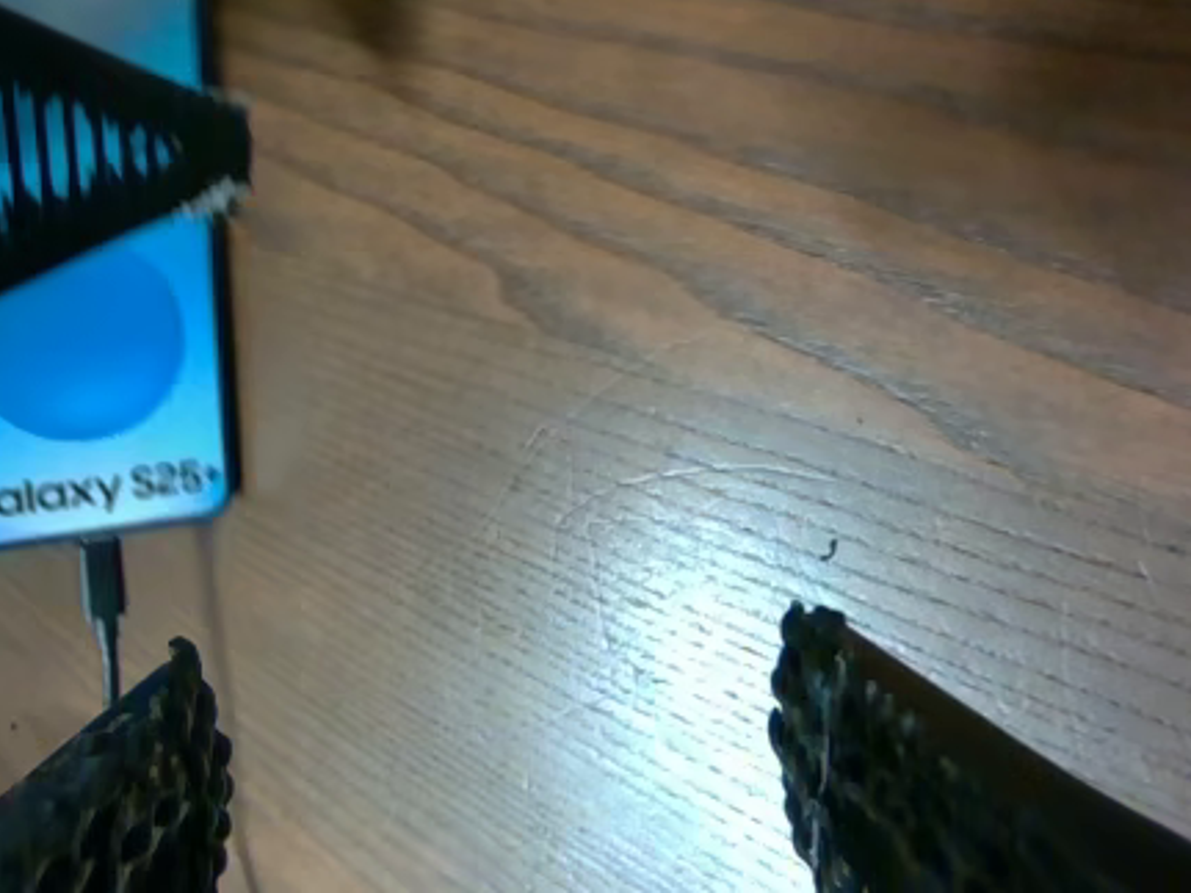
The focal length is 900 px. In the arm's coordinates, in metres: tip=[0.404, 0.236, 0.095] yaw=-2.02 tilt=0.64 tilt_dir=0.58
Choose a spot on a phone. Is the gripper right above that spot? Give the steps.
Phone: at (75, 377)
Going straight down, the gripper lands at: (746, 513)
Error right in the picture ≈ -0.167 m
Error up in the picture ≈ 0.022 m
Picture right, in the arm's axes = (cos(yaw), sin(yaw)) = (cos(-2.02), sin(-2.02)) = (-0.434, -0.901)
Picture up, in the arm's axes = (-sin(yaw), cos(yaw)) = (0.901, -0.434)
Move = error right × picture right + error up × picture up = -0.167 × (-0.434, -0.901) + 0.022 × (0.901, -0.434) = (0.092, 0.141) m
New position = tip + move = (0.404, 0.236) + (0.092, 0.141) = (0.496, 0.377) m
Length of the move = √(0.092² + 0.141²) = 0.168 m
Lined up (within 0.02 m)? 0.168 ≥ 0.02, so no
